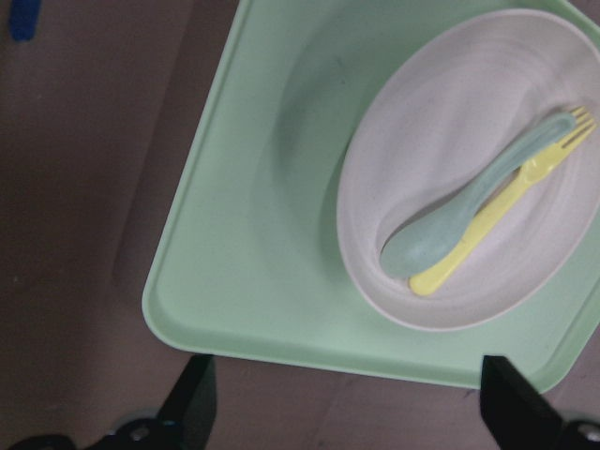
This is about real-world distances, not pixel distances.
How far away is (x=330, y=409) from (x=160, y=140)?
0.24 meters

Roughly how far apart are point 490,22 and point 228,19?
0.15 meters

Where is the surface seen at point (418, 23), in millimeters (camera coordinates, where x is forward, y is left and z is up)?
(256, -68, 120)

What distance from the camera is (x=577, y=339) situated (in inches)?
16.16

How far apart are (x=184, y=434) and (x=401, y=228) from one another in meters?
0.22

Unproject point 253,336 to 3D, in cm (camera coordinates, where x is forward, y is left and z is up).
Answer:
(29.1, 3.3, -7.3)

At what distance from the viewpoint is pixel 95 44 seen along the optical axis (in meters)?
0.21

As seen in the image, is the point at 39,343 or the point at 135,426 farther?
the point at 39,343

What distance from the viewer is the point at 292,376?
31.8cm

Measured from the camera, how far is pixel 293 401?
1.069 ft

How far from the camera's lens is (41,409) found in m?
0.26

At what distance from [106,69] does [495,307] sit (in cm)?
31.3

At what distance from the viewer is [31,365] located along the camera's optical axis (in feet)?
0.83

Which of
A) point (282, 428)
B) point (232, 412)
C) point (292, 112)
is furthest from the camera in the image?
point (282, 428)

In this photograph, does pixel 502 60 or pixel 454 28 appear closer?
pixel 454 28

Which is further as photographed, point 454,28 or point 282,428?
point 282,428

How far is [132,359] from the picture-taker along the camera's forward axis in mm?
272

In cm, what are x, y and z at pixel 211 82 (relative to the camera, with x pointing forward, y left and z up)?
(23.1, 4.8, 7.7)

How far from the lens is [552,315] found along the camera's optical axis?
0.39m

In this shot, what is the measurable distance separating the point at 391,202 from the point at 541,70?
0.428ft

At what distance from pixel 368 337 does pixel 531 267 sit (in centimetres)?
14.7

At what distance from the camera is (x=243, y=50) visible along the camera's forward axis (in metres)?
0.23

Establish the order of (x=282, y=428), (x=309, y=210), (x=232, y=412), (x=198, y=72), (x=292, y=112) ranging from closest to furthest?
(x=198, y=72) < (x=292, y=112) < (x=309, y=210) < (x=232, y=412) < (x=282, y=428)
